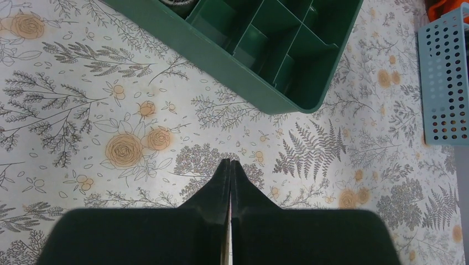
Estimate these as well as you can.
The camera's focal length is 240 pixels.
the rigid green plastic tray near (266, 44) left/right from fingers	right: 48 mm
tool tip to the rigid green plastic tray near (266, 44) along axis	254 mm
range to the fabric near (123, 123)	274 mm
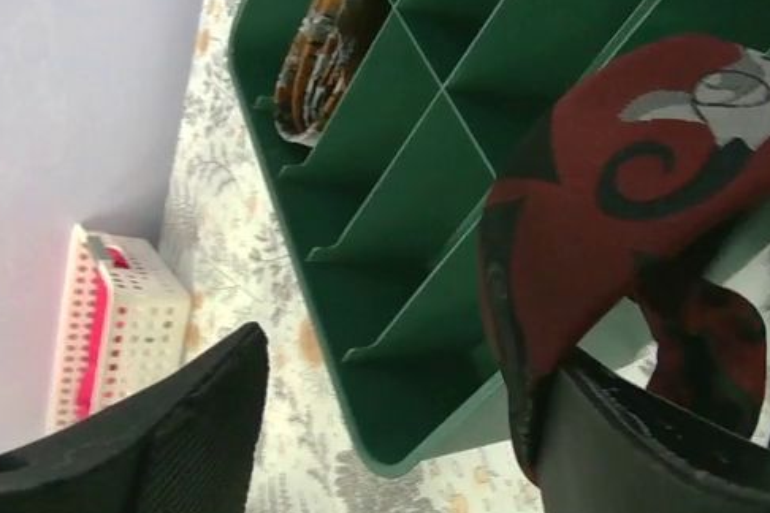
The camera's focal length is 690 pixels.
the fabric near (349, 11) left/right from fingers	left: 24 mm
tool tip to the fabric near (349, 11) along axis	219 mm
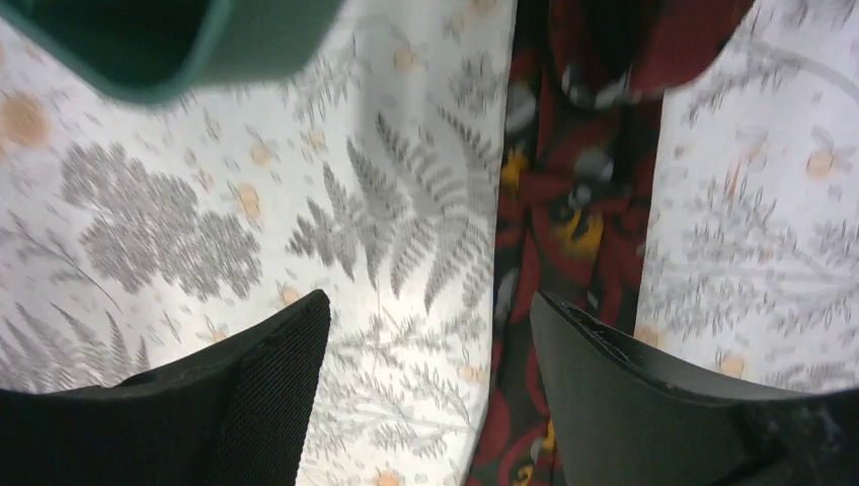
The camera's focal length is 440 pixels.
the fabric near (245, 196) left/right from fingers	left: 99 mm
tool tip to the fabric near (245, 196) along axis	87 mm
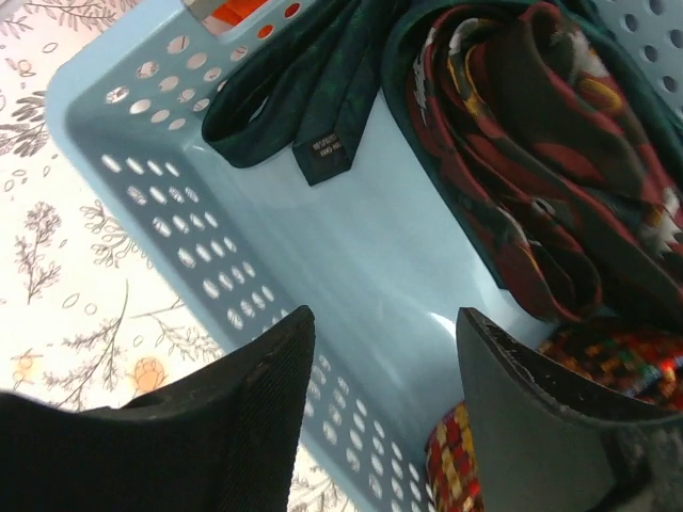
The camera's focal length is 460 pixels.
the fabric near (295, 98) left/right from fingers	left: 45 mm
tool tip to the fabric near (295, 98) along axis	122 mm
